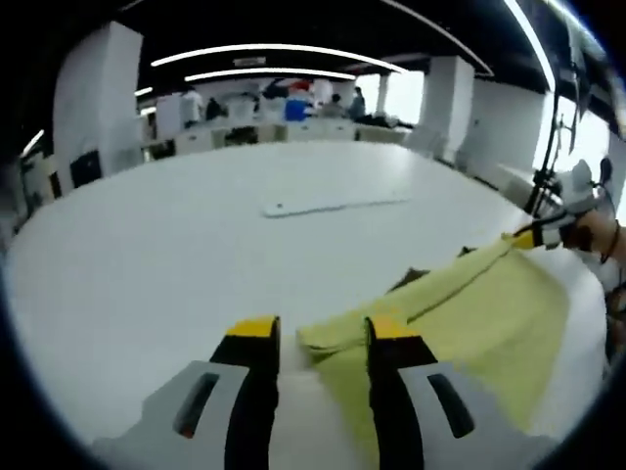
**Question:** I'd like to know how much farther the thin flat white strip seen at (333,204) is than the yellow garment seen at (460,327) from where the camera is. Report lengths in centimetres.
**Answer:** 19.3 centimetres

**Question:** What depth would a depth sensor at the camera report for the white table seen at (147,255) (centimetres)?
**Answer:** 19.7 centimetres

**Question:** Please tell me the depth of the point at (405,83) as seen from the camera. Report lengths in centimetres.
**Answer:** 417.7 centimetres

**Question:** Please tell me the depth of the point at (476,105) as seen from the camera. Report lengths in centimetres.
**Answer:** 293.8 centimetres

**Question:** Distance of the white table seen at (147,255) relative to the point at (347,188) (centimetres)?
**Answer:** 35.8 centimetres

**Question:** If you stretched a string from the thin flat white strip seen at (333,204) straight to the yellow garment seen at (460,327), how long would it be (centimetres)?
**Answer:** 25.5 centimetres

**Question:** How far away does the point at (291,384) sit from the point where this was shot (centimetres)?
**Answer:** 11.0 centimetres

**Question:** How much distance lies between the point at (403,201) and the point at (476,105), point to point (centimetres)?
**Answer:** 493.7 centimetres

